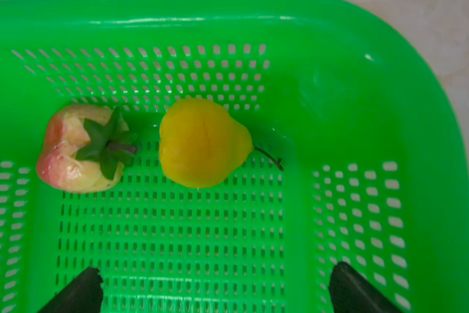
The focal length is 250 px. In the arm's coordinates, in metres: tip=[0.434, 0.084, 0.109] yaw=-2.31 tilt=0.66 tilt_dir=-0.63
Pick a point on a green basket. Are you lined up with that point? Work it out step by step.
Green basket: at (216, 261)
Where the gripper would land, going straight down: (223, 232)
Error right in the picture: about -0.005 m
Error up in the picture: about -0.018 m
Picture right, in the arm's axes = (cos(yaw), sin(yaw)) = (cos(-2.31), sin(-2.31)) = (-0.674, -0.739)
Picture up, in the arm's axes = (-sin(yaw), cos(yaw)) = (0.739, -0.674)
Move = error right * picture right + error up * picture up = -0.005 * (-0.674, -0.739) + (-0.018) * (0.739, -0.674) = (-0.010, 0.016) m
Goal = tip + move = (0.434, 0.084) + (-0.010, 0.016) = (0.424, 0.100) m
Length of the move = sqrt((-0.010)^2 + 0.016^2) = 0.019 m
Lined up (within 0.02 m)? 0.019 < 0.02, so yes
